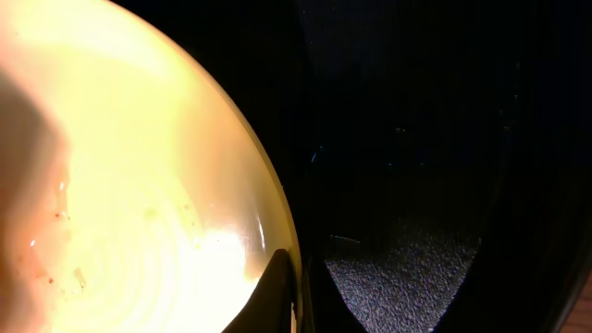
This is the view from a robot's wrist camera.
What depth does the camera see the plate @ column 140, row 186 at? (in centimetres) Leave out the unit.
10.4
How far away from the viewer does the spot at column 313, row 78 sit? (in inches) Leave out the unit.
3.8
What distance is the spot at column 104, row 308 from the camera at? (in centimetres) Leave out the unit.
11.5
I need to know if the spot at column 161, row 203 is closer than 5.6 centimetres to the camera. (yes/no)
no
